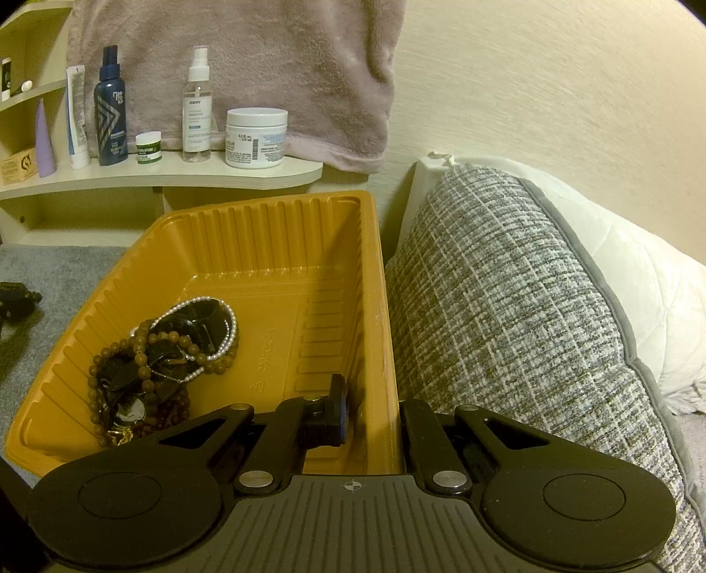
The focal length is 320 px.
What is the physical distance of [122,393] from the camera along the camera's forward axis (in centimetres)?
14.4

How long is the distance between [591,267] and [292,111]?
31.6cm

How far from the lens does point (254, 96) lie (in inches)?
11.53

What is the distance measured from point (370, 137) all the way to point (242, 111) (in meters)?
0.14

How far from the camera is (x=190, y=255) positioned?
0.959 ft

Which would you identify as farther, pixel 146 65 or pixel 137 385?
pixel 146 65

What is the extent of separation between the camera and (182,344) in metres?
0.19

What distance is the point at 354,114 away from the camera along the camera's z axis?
30.8cm

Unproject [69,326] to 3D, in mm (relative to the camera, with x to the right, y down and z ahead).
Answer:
(-172, 13, 146)

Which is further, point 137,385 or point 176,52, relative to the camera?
point 176,52

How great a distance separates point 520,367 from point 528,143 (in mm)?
362

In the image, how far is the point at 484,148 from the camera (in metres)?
0.38

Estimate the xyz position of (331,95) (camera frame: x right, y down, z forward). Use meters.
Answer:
(-0.022, -0.219, 0.296)

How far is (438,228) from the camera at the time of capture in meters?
0.24

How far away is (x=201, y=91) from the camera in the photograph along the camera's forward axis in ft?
0.84

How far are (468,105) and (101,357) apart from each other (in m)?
0.45

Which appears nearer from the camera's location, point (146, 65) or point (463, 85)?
point (146, 65)

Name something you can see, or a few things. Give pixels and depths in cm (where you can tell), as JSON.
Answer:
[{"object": "white pillow", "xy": [640, 287]}, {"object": "pink towel", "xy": [246, 57], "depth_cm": 26.3}, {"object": "grey woven cushion", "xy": [508, 309], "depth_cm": 17.8}, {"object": "pearl strand", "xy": [233, 329]}]
